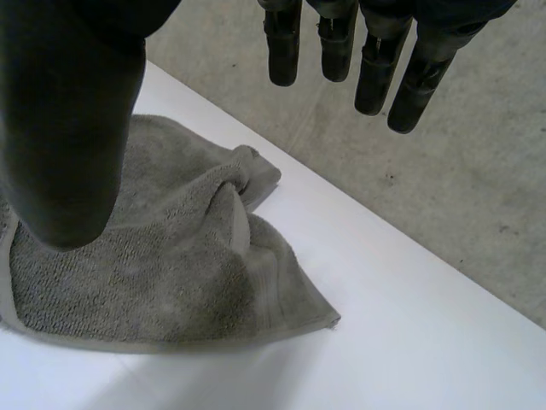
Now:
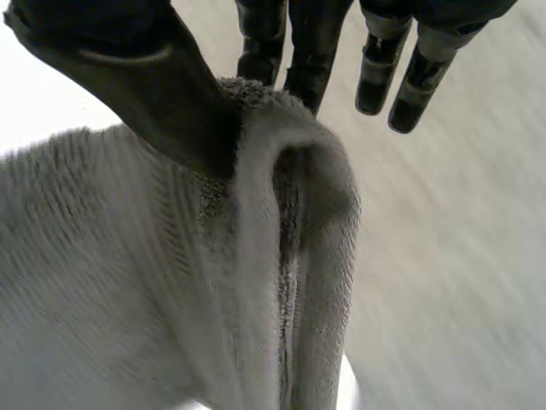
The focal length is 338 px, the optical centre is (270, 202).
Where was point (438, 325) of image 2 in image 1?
out of view
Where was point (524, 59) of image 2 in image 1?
out of view
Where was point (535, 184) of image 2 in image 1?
out of view
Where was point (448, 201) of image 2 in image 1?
out of view
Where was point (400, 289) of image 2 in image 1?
out of view
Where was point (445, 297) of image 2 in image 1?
out of view
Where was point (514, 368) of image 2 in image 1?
out of view
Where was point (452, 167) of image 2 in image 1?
out of view
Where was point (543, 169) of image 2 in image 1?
out of view
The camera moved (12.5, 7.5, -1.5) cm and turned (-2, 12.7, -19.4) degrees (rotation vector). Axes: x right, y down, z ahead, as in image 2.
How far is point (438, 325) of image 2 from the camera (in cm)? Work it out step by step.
Same point in image 1: out of view, so can't triangulate
Estimated depth ≈ 59.4 cm
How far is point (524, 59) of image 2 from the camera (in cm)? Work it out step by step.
Same point in image 1: out of view, so can't triangulate
Estimated depth ≈ 51.4 cm
